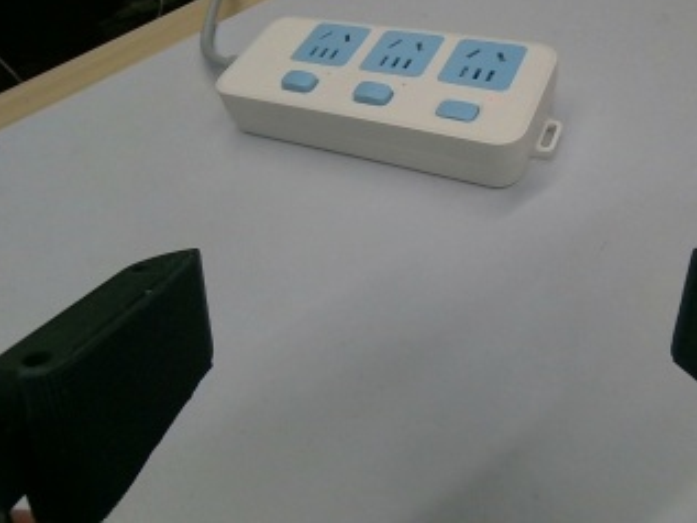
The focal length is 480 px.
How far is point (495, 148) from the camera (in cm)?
19.7
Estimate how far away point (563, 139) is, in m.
0.228
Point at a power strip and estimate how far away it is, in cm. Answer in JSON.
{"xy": [425, 99], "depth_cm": 21.5}
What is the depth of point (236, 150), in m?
0.262
